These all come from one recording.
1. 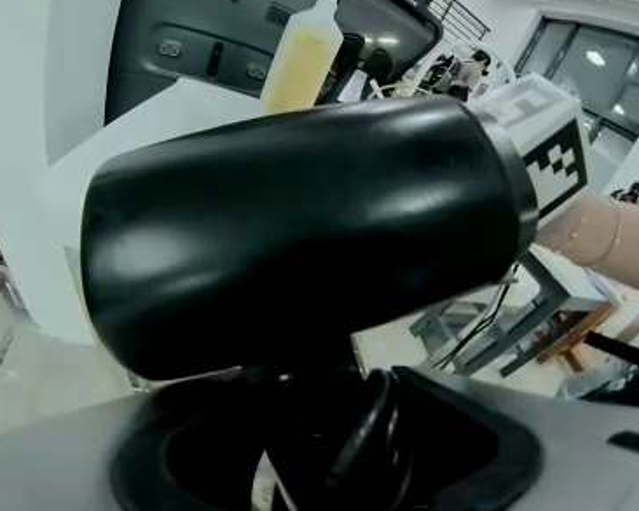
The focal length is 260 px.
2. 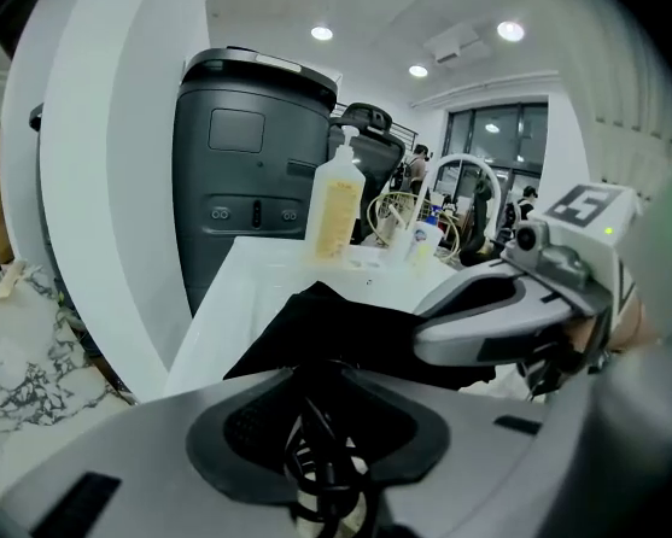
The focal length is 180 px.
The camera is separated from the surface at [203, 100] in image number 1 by 0.45 m.
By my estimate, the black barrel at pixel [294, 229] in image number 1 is 0.06 m from the camera.
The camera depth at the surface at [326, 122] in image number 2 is 0.58 m.
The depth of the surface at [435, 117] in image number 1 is 0.06 m.
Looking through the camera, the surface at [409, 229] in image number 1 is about 0.06 m away.
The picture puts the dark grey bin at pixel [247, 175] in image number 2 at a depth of 0.48 m.
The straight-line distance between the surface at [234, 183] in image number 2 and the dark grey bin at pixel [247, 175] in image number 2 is 0.05 m.
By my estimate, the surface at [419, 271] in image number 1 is 0.07 m from the camera.
